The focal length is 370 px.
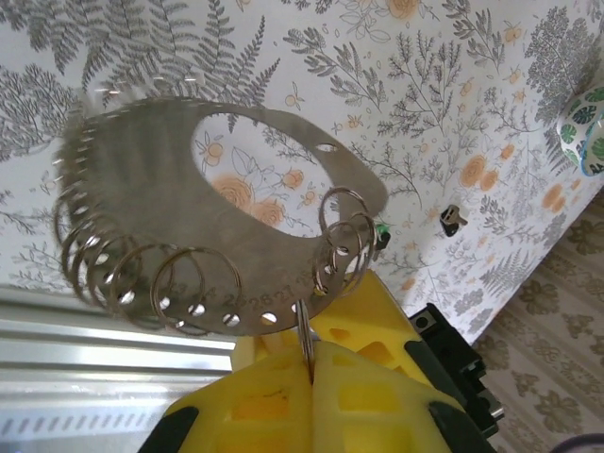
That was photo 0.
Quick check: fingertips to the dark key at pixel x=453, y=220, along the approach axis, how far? about 33.9 cm
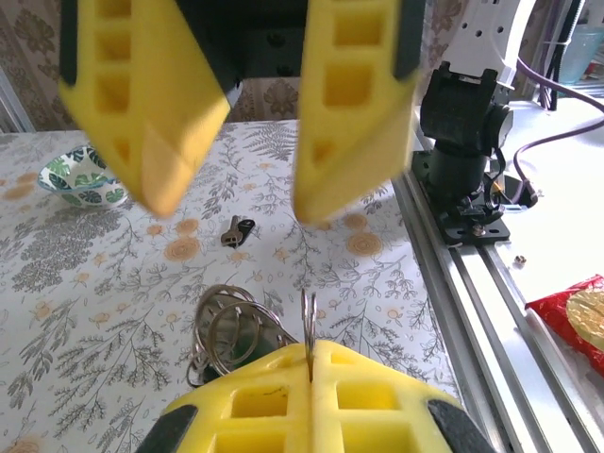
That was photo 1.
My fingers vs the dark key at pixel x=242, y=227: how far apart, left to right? 7.7 cm left
